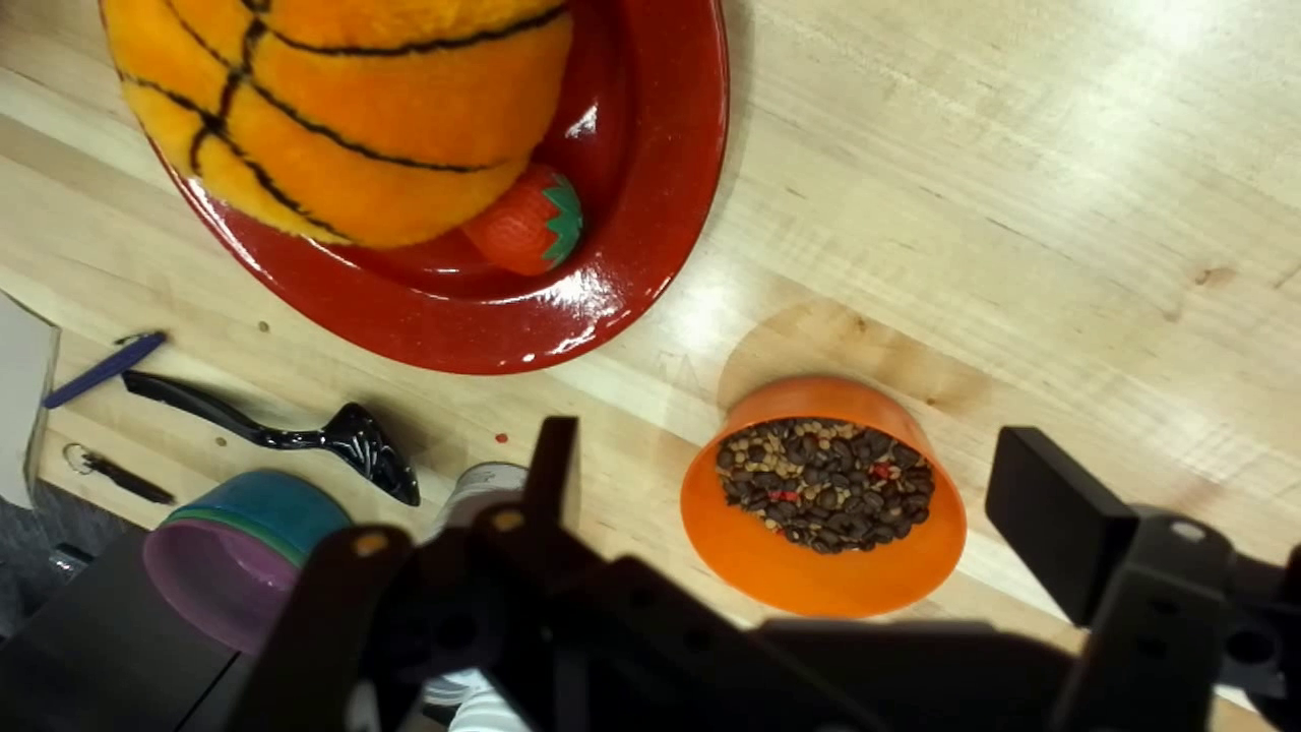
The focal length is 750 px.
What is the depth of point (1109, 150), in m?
0.257
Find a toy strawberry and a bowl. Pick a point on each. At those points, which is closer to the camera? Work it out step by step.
Toy strawberry: pixel (527, 221), depth ≈ 27.6 cm
Bowl: pixel (813, 585), depth ≈ 33.6 cm
Comparison: 27.6 < 33.6
Closer: toy strawberry
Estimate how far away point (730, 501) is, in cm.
34.8
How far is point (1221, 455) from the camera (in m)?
0.306
